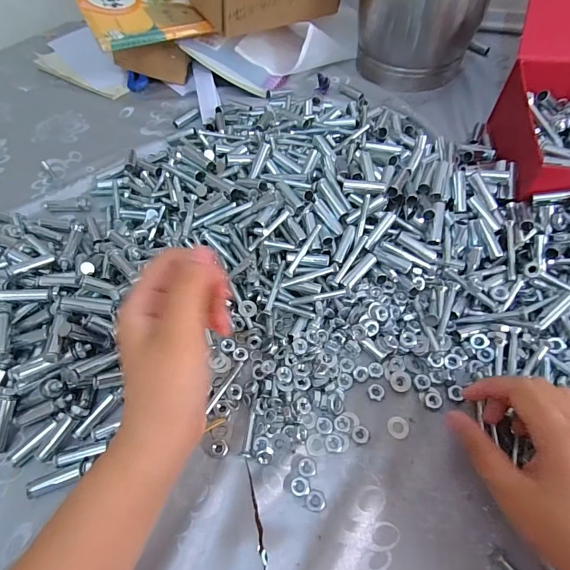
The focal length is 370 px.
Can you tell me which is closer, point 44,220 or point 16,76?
point 44,220

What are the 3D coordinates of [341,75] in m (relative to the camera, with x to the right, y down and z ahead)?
(0.079, -0.298, 0.552)

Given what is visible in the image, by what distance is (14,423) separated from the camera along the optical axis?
0.28 meters

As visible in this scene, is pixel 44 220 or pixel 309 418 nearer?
pixel 309 418

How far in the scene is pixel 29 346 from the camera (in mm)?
318

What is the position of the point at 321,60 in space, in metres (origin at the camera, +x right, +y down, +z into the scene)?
(0.052, -0.323, 0.559)

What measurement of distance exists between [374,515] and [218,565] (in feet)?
0.37

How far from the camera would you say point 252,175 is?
389 mm

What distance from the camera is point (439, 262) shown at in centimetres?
34.2

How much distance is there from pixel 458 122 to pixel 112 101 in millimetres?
485

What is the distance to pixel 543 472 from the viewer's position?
0.21 metres

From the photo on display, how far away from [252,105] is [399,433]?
1.497ft

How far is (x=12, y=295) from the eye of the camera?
1.085 feet

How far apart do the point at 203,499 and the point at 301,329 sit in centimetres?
15.4

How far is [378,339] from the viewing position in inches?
12.56

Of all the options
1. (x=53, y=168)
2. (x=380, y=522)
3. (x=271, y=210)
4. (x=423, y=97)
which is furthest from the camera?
(x=423, y=97)

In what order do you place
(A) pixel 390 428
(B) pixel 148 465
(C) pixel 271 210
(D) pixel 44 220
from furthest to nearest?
(D) pixel 44 220
(C) pixel 271 210
(A) pixel 390 428
(B) pixel 148 465

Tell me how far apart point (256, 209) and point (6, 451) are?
293 mm

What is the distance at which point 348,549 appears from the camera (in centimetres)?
24.2

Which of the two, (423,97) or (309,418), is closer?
(309,418)

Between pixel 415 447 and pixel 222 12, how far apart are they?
532mm

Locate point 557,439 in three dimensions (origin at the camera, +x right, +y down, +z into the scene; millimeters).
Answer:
(152, 87, 209)

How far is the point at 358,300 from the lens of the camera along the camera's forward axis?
33.2 centimetres
